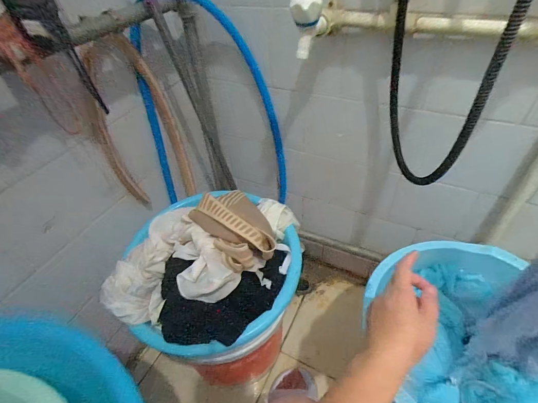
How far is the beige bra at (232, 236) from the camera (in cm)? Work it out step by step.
Endpoints: (202, 195), (256, 263)
Physical size ~ 14.9 cm
Apparent size = sqrt((256 - 202)**2 + (263 - 195)**2) = 87 px
Focal length ~ 300 px
Depth = focal length * physical size / apparent size = 300 * 14.9 / 87 = 51.4 cm
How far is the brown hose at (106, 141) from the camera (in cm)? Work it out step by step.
Endpoints: (83, 44), (148, 203)
Physical size ~ 35.6 cm
Apparent size = sqrt((148 - 83)**2 + (203 - 44)**2) = 172 px
Depth = focal length * physical size / apparent size = 300 * 35.6 / 172 = 62.1 cm
